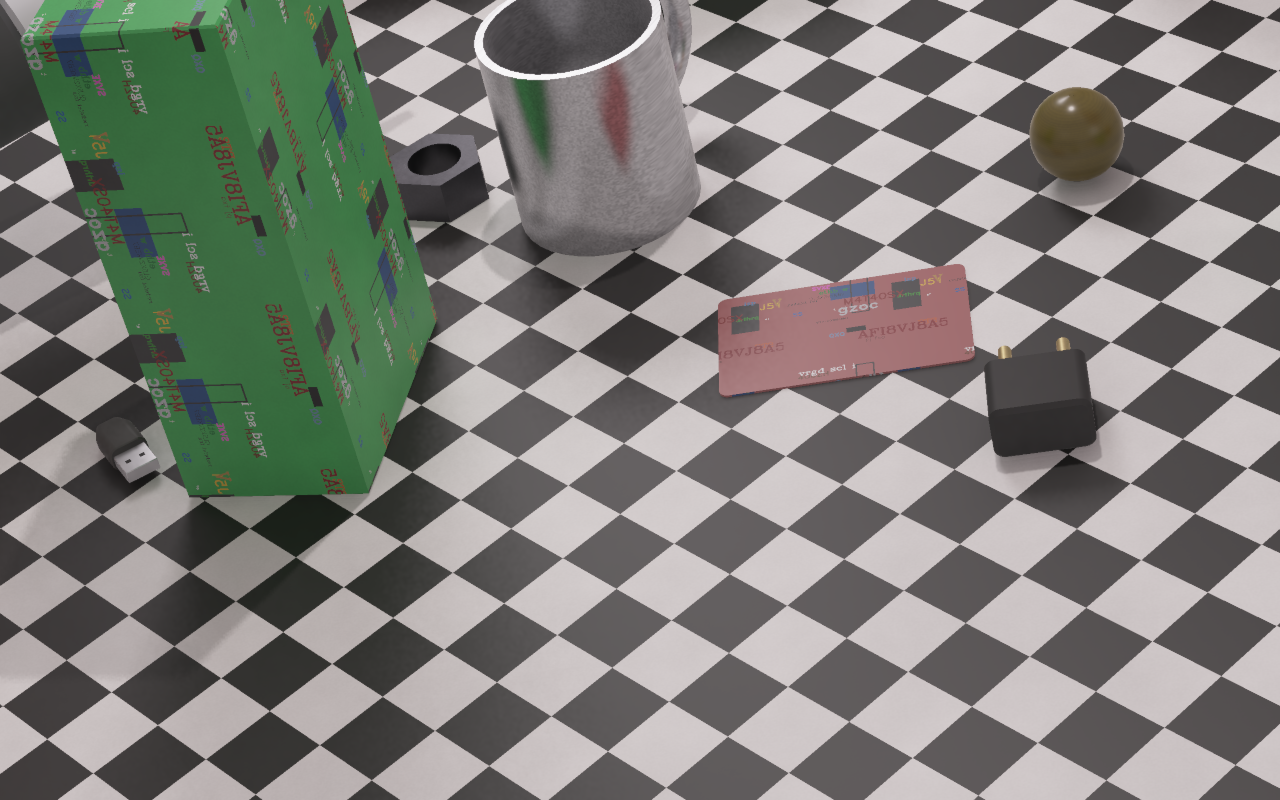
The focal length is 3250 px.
Depth order question: does the plug at pixel 126,448 come after the point at 411,35 going away from the camera? no
Estimate the distance from the camera to the ball at pixel 1076,134. 1116mm
The card at pixel 844,330 — depth? 1097mm
So is the box at pixel 243,230 further from the camera than 600mm, would you say? yes
